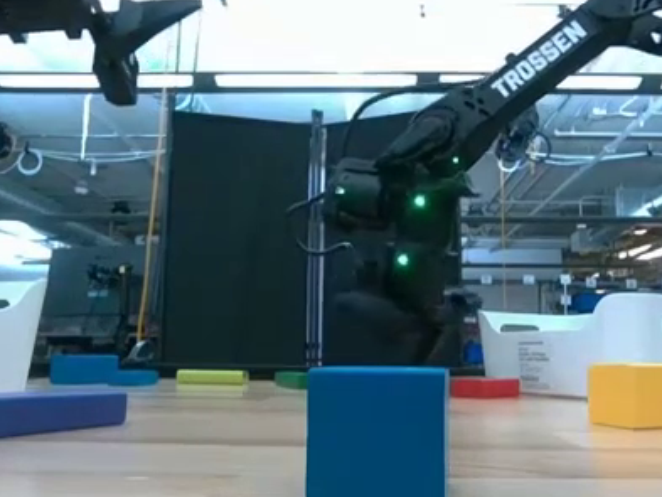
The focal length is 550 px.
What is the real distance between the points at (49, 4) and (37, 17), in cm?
1.6
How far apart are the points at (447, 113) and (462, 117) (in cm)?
1.6
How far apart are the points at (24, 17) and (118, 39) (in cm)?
6.6
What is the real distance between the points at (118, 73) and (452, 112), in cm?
29.5
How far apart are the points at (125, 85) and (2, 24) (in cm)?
9.3
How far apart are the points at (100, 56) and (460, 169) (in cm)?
33.9
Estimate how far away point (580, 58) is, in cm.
50.0
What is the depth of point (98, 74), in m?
0.468
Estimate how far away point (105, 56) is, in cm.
46.2
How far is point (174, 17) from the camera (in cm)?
45.3
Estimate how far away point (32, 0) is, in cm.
41.0
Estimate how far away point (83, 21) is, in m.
0.441
